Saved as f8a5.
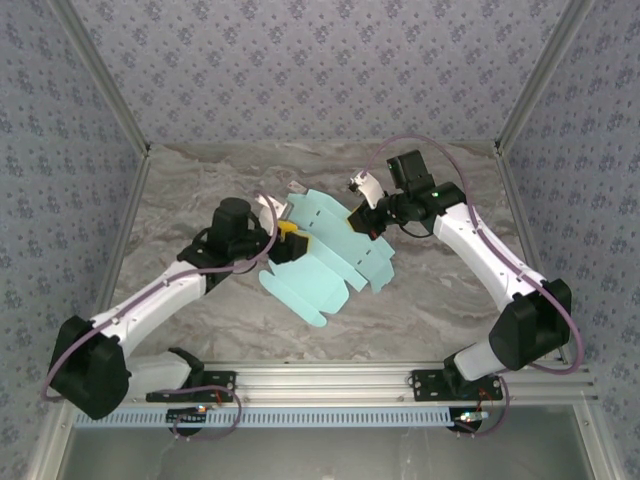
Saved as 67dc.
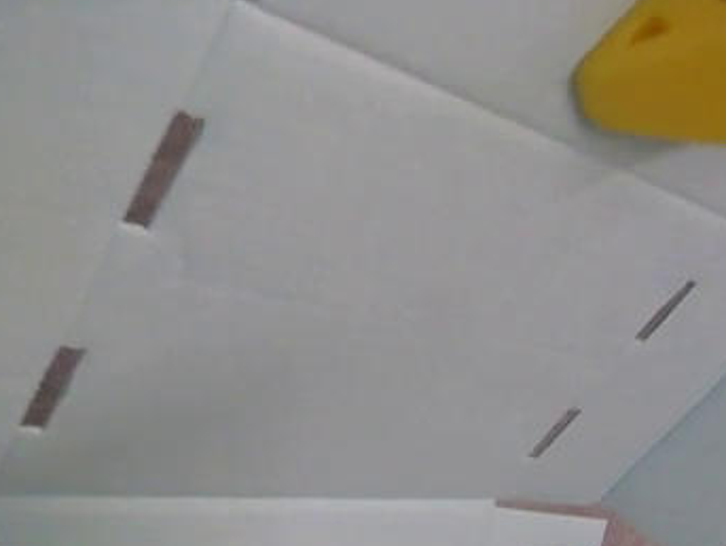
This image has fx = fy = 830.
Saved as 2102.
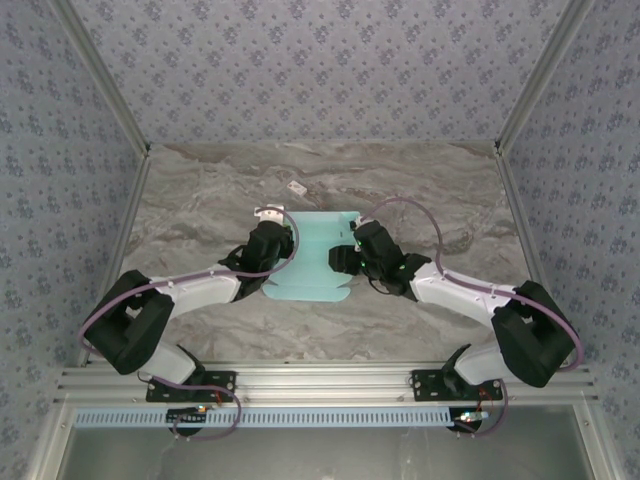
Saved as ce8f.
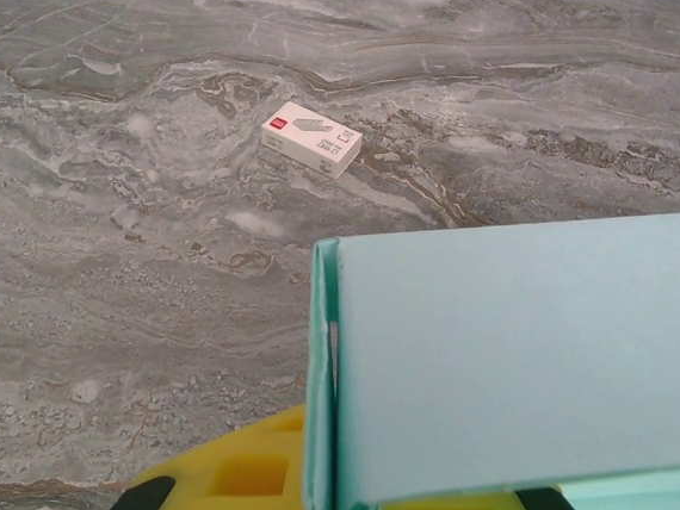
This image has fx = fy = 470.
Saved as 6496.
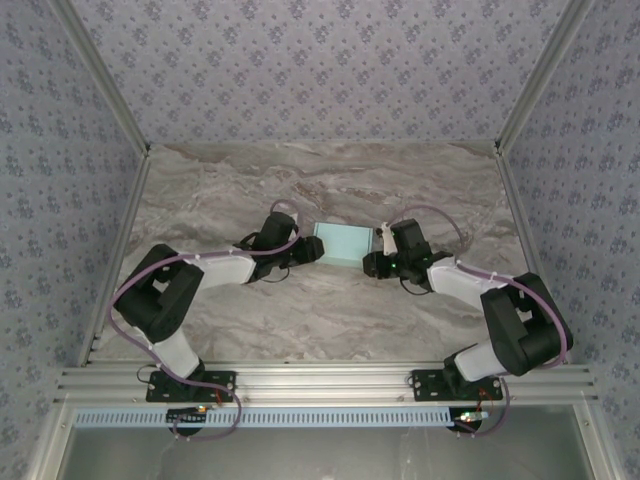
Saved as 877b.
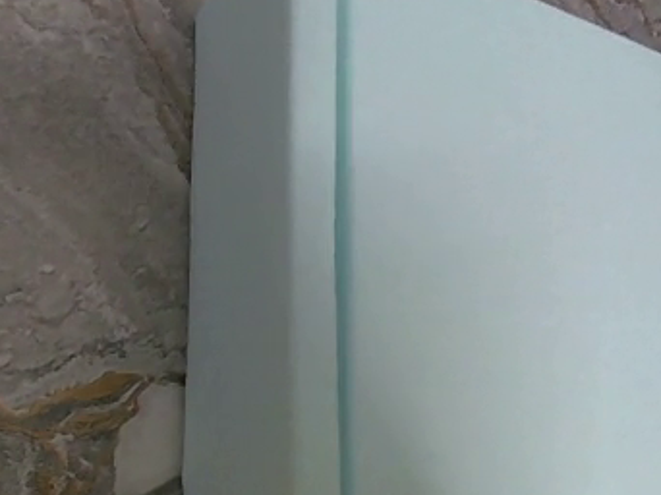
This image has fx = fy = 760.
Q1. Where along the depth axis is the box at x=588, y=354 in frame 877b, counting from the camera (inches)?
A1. around 4.9in

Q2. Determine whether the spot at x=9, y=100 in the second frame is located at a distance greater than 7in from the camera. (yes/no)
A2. no

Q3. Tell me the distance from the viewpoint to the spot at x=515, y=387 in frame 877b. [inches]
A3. around 4.5in

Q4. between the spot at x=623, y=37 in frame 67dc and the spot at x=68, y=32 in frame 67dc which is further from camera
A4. the spot at x=623, y=37 in frame 67dc

